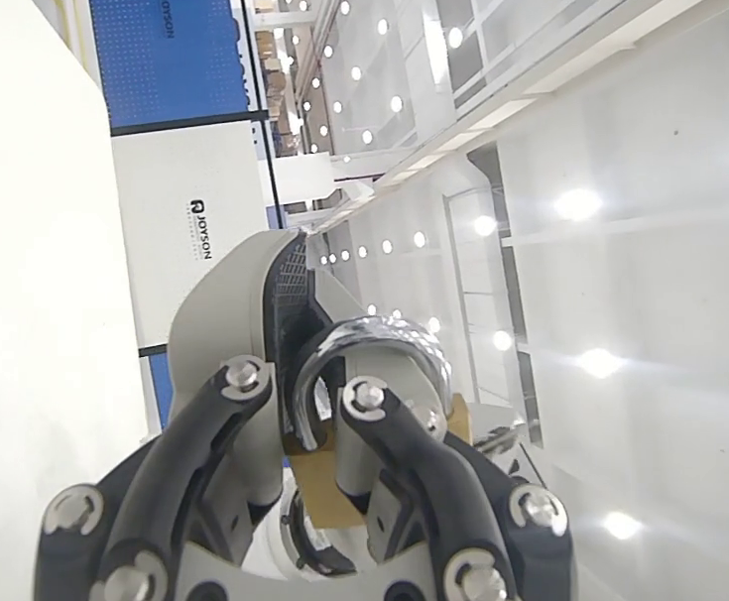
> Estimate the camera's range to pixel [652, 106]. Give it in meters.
Roughly 5.447 m.
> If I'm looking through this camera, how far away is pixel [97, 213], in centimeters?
That's 52.4 cm.
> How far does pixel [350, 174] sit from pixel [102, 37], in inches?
My estimate is 242.9 in.
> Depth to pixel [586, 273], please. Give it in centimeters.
Maybe 686.8 cm.
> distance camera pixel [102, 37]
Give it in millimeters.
Estimated at 2874 mm.
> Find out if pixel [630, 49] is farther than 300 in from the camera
no
